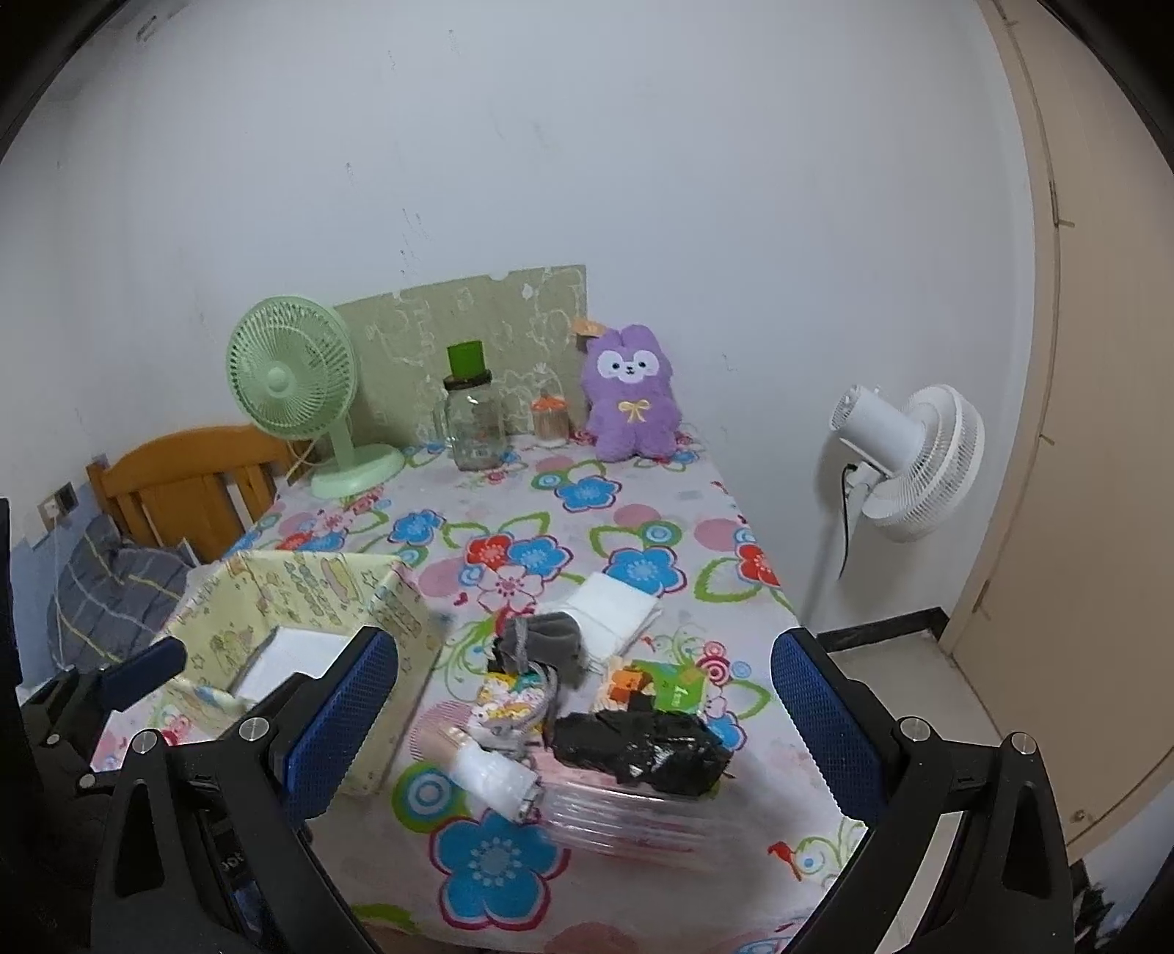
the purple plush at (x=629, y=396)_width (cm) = 12.9
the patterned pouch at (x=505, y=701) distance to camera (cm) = 27.8
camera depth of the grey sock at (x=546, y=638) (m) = 0.286
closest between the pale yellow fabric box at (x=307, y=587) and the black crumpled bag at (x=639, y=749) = black crumpled bag
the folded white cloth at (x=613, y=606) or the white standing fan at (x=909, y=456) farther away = white standing fan
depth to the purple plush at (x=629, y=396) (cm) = 63.2
